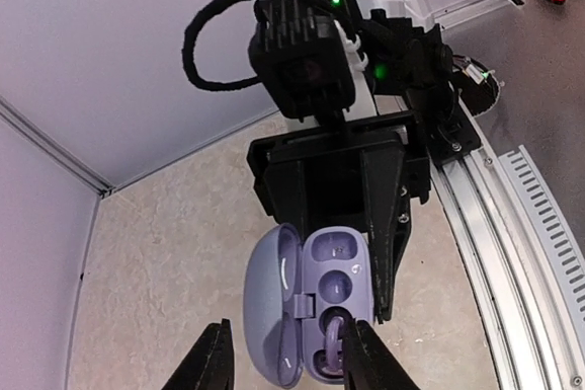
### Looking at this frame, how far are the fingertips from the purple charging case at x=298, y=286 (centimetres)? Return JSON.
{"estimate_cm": 3.8}

